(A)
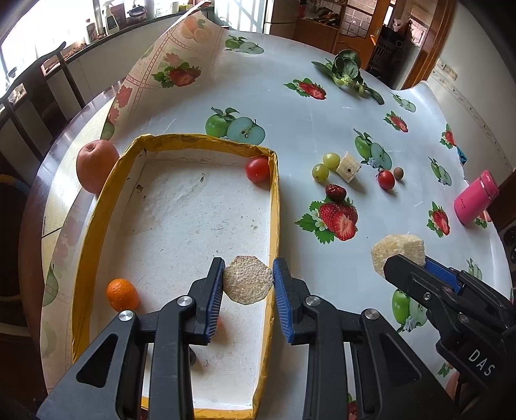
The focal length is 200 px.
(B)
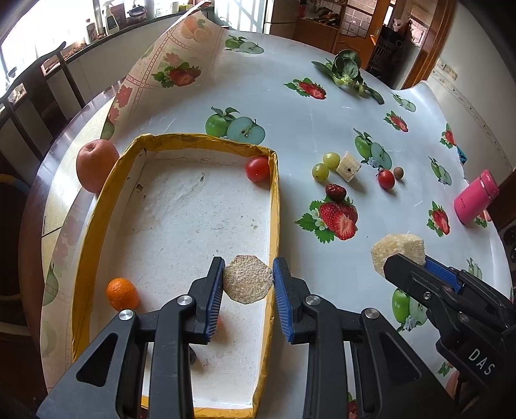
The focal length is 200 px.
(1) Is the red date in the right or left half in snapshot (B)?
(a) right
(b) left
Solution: (a)
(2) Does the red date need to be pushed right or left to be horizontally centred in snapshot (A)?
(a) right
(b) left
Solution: (b)
